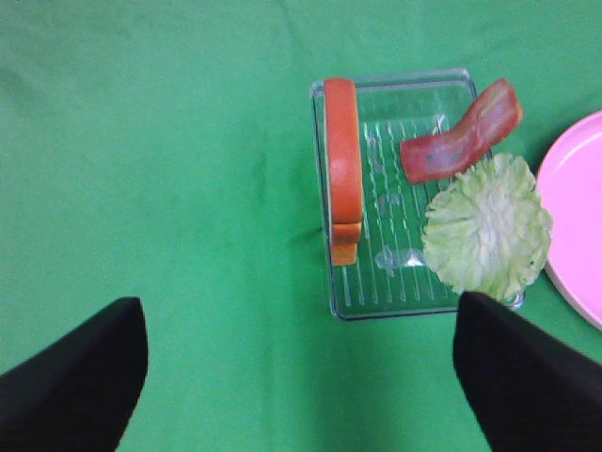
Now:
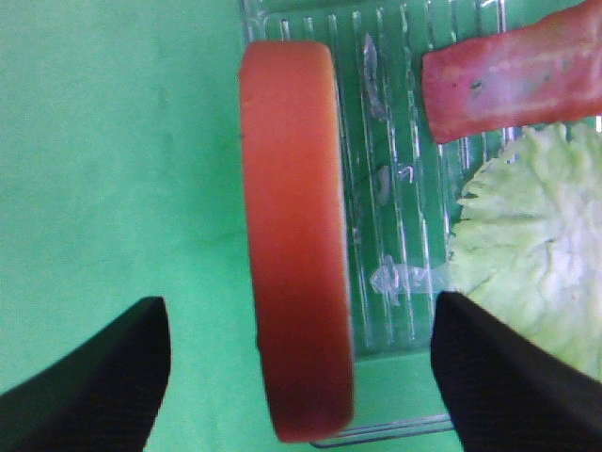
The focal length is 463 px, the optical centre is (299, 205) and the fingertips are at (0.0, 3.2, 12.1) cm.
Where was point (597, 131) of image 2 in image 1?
[488, 160]
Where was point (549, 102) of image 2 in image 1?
[466, 158]
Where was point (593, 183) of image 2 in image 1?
[488, 185]
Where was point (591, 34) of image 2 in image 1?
[473, 119]
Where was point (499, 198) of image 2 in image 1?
[447, 210]
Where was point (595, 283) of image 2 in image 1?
[501, 237]
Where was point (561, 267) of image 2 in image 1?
[485, 241]
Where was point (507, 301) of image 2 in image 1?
[462, 273]
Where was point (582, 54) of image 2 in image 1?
[473, 129]
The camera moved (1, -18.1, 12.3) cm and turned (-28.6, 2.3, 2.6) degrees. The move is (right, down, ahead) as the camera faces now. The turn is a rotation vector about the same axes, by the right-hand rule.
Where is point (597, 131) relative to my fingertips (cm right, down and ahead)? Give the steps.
In image 1: (488, 160)
Lens distortion: small
With the camera's turn undone = (488, 160) rotated by (28.6, -2.3, -2.6) degrees = (494, -116)
Parallax in y = -116 − 131 = -247 px
Pixels from centre = -116 − 205 = -321 px
Depth = (focal length × move down − pixels from centre × move ahead) ÷ parallax = (463 × (-18.1) − (-321) × 12.3) ÷ (-247) = (-8380.3 − (-3948.3)) ÷ (-247) = -4432 ÷ (-247) = 17.9 cm
Right of the camera = (x − centre x) × depth ÷ focal length = (597 − 299) × 17.9 ÷ 463 = 11.5 cm
Down from the camera = (y − centre y) × depth ÷ focal length = (131 − 205) × 17.9 ÷ 463 = -2.9 cm
From the fingertips = (right, down, depth) − fingertips = (11.5, -2.9, 17.9) − (0.0, 3.2, 12.1) = (11.5, -6.1, 5.8) cm
Between the fingers? no
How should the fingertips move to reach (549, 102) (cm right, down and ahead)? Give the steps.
In image 1: (466, 158)
Lens distortion: small
With the camera's turn undone = (466, 158) rotated by (28.6, -2.3, -2.6) degrees = (469, -118)
Parallax in y = -118 − 102 = -220 px
Pixels from centre = -118 − 205 = -323 px
Depth = (focal length × move down − pixels from centre × move ahead) ÷ parallax = (463 × (-18.1) − (-323) × 12.3) ÷ (-220) = (-8380.3 − (-3972.9)) ÷ (-220) = -4407.4 ÷ (-220) = 20.0 cm
Right of the camera = (x − centre x) × depth ÷ focal length = (549 − 299) × 20.0 ÷ 463 = 10.8 cm
Down from the camera = (y − centre y) × depth ÷ focal length = (102 − 205) × 20.0 ÷ 463 = -4.4 cm
From the fingertips = (right, down, depth) − fingertips = (10.8, -4.4, 20.0) − (0.0, 3.2, 12.1) = (10.8, -7.6, 7.9) cm
Between the fingers? no
